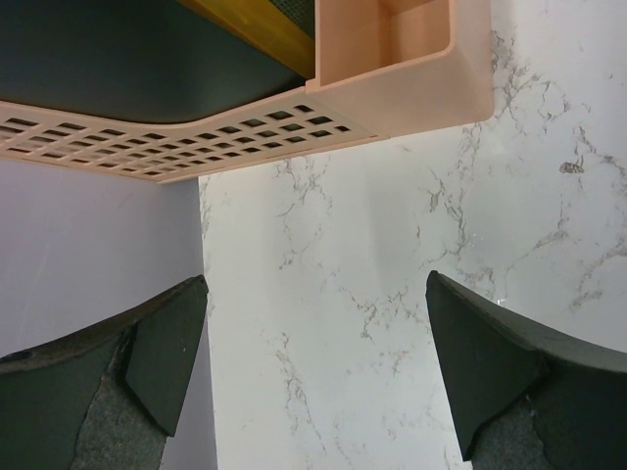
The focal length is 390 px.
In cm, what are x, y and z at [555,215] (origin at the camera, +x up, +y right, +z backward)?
(1.1, 12.5, -20.0)

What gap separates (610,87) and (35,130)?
0.322 meters

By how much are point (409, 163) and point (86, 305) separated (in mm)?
288

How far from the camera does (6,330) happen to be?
277 mm

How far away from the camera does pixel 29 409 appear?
0.059 m

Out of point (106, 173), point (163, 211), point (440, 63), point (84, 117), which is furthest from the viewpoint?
point (163, 211)

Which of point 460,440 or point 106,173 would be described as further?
point 106,173

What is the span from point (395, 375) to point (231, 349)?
150mm

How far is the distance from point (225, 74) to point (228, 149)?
0.366ft

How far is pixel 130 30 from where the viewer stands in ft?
0.460

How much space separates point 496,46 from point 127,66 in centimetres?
19.7

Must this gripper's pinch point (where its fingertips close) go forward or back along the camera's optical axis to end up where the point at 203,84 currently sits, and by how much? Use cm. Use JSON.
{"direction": "forward", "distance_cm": 3.6}

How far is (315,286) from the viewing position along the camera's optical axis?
28.4 cm

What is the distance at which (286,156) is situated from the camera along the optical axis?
298 millimetres

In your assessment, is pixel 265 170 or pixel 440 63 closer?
pixel 440 63

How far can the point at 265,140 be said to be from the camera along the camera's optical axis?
0.263 meters

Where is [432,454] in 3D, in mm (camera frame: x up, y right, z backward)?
(-133, 69, -232)

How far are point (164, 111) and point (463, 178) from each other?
17.7 cm

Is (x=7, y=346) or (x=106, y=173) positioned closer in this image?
(x=7, y=346)

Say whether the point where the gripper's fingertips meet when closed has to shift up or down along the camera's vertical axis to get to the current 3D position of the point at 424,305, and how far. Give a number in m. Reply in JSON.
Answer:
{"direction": "down", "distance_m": 0.024}

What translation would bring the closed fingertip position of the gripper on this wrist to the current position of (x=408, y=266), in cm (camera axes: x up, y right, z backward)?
(-0.1, 5.8, -9.5)

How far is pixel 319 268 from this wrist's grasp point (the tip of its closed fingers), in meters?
0.133

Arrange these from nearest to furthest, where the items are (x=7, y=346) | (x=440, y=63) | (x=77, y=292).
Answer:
1. (x=440, y=63)
2. (x=7, y=346)
3. (x=77, y=292)

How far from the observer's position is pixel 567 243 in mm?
197

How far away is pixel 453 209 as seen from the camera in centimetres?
23.0

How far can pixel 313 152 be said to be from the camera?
0.286m

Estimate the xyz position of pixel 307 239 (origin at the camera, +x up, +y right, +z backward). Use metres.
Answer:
(-0.002, -0.009, -0.290)
